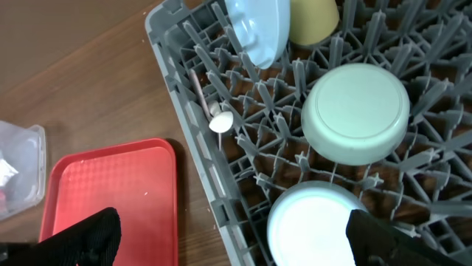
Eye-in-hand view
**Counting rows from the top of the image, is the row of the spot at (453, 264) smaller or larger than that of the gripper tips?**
The row number is larger for the spot at (453, 264).

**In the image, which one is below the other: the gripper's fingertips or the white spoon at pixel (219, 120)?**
The gripper's fingertips appear below the white spoon at pixel (219, 120) in the image.

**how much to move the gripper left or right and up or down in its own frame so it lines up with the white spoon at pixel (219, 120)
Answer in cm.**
In the end effector's frame, pointing the fingers straight at the white spoon at pixel (219, 120) calls for a shift of 1.8 centimetres left and 3.5 centimetres down.

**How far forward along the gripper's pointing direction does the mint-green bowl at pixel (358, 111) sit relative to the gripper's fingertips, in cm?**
16.4 centimetres ahead.

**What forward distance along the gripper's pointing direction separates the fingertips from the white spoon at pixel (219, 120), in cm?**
Around 19.5 centimetres to go.

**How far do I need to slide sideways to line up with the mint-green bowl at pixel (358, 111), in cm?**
Roughly 12.8 centimetres right for the mint-green bowl at pixel (358, 111).

